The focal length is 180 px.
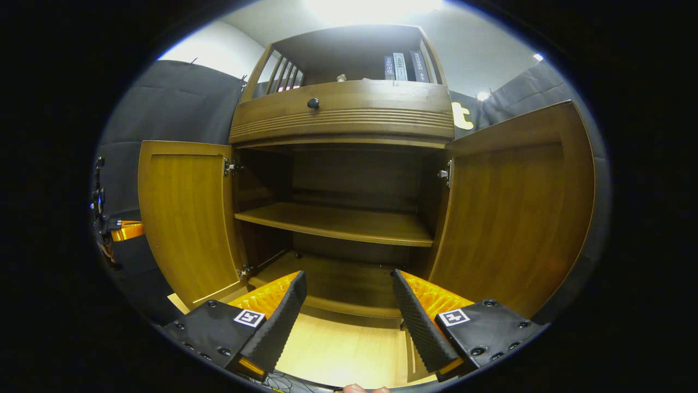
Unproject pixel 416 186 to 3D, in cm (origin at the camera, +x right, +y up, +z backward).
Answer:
(25.1, 6.1, -62.5)

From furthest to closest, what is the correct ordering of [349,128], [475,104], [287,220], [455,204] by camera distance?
[475,104] → [287,220] → [349,128] → [455,204]

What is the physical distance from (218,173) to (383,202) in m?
0.570

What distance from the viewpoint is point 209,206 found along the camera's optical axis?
1.132 feet

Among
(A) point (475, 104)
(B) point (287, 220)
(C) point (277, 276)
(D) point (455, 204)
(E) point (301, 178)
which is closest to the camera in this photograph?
(D) point (455, 204)

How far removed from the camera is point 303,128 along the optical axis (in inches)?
13.15

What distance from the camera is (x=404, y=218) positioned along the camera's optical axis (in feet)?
1.718

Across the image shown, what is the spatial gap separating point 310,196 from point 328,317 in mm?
556

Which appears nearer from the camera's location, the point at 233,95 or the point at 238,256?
the point at 238,256

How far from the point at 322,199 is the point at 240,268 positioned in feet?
1.454

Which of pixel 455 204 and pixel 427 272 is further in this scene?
pixel 427 272

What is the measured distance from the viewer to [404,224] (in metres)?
0.456

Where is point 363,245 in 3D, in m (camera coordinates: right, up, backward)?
(0.056, -0.220, -0.725)

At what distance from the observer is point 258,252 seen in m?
0.555

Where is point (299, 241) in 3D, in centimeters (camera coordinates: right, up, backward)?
(-24.1, -21.9, -78.2)

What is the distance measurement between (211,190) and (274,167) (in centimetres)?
29.4

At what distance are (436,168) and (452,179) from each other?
0.397 feet

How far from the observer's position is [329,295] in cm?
50.3

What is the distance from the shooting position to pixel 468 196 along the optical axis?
210 millimetres

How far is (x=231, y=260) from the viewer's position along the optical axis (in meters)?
0.423

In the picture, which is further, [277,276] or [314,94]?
[277,276]

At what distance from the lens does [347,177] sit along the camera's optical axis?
0.677 m

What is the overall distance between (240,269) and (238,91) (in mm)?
1261
